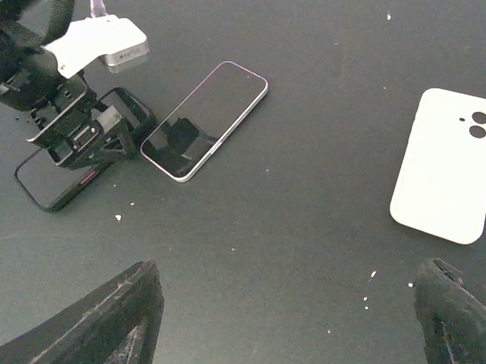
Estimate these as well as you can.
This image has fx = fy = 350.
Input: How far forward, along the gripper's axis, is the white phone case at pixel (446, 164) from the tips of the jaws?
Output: About 22.4 cm.
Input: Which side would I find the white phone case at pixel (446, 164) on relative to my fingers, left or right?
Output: Right.
